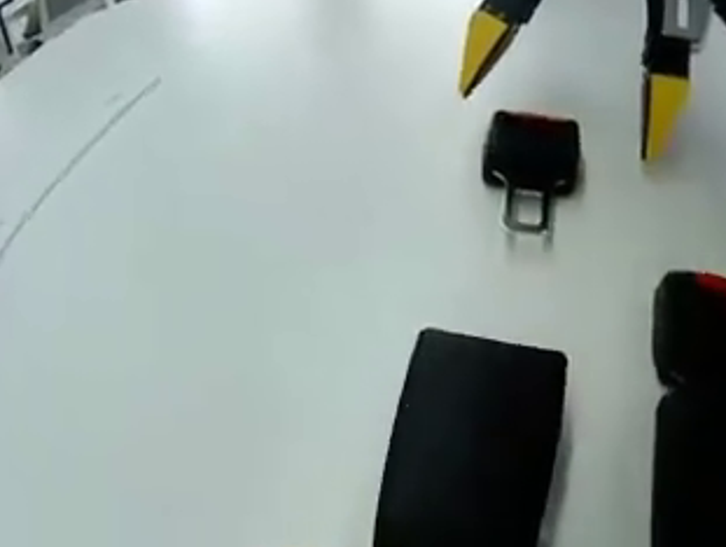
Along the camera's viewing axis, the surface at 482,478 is 128 mm out.
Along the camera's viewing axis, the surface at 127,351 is 209 mm out.
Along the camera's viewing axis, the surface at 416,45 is 371 mm out.
